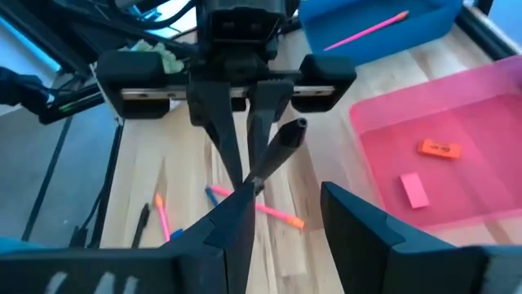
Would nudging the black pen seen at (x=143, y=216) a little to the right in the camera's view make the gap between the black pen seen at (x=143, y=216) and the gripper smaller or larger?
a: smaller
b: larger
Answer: a
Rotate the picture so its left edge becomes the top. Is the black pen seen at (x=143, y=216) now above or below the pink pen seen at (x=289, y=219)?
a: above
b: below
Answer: a
